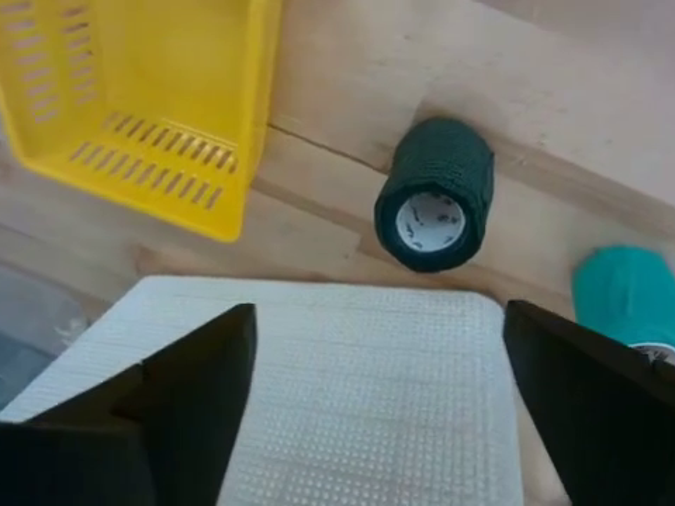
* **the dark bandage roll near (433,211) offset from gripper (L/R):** right: 2.5 centimeters
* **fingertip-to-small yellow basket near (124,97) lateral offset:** left: 12.8 centimeters
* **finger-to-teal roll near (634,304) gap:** 14.9 centimeters
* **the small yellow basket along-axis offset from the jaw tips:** 15.7 centimeters
